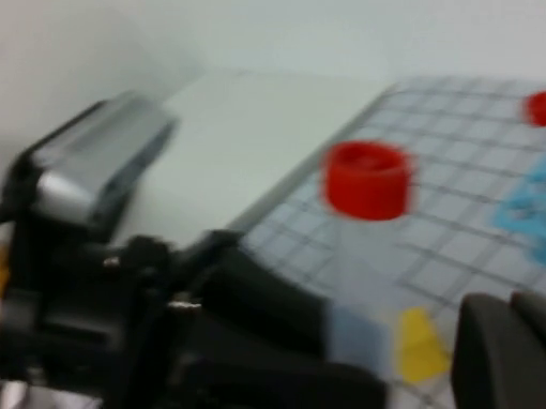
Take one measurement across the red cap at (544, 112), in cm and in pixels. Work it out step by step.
True size ≈ 2.7 cm
Edge pixels: (544, 91), (544, 125)
Size in the image = 125 − 91 = 34 px
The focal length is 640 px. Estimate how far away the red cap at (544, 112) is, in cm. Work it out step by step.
Depth = focal length × true size ÷ size in the image = 640 × 2.7 ÷ 34 = 50.8 cm
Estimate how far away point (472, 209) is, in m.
0.58
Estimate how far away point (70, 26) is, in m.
1.41
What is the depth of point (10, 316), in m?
0.25
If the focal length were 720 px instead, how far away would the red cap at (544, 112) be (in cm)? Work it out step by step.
Depth = focal length × true size ÷ size in the image = 720 × 2.7 ÷ 34 = 57.2 cm
